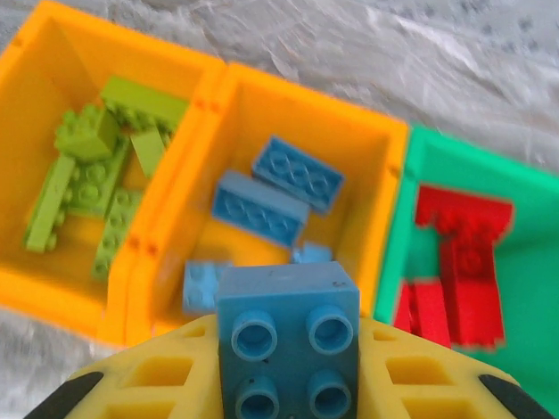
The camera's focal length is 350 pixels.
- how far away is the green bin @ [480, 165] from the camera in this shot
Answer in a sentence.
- From the lens, the green bin @ [480, 165] is about 21.5 cm away.
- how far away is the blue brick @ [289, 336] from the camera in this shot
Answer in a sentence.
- From the lens, the blue brick @ [289, 336] is about 6.9 cm away.
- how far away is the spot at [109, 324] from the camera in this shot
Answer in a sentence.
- From the lens, the spot at [109, 324] is about 19.4 cm away.
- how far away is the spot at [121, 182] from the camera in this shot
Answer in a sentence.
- From the lens, the spot at [121, 182] is about 25.9 cm away.
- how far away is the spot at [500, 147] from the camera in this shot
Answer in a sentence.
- From the lens, the spot at [500, 147] is about 31.2 cm away.
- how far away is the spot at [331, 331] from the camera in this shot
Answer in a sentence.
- From the lens, the spot at [331, 331] is about 7.6 cm away.
